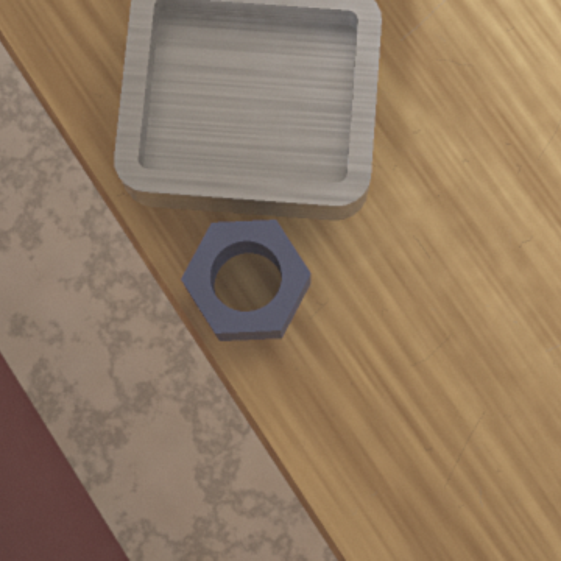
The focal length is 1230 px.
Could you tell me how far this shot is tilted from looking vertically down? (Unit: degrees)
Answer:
11
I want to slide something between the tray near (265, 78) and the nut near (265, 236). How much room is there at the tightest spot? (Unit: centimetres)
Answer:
0.5
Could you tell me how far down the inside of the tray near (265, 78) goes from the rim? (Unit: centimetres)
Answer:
1.1
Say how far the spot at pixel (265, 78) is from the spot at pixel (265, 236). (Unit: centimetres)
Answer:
5.2
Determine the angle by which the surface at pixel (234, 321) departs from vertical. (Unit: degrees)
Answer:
90
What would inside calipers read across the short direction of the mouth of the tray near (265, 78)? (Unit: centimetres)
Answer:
5.3
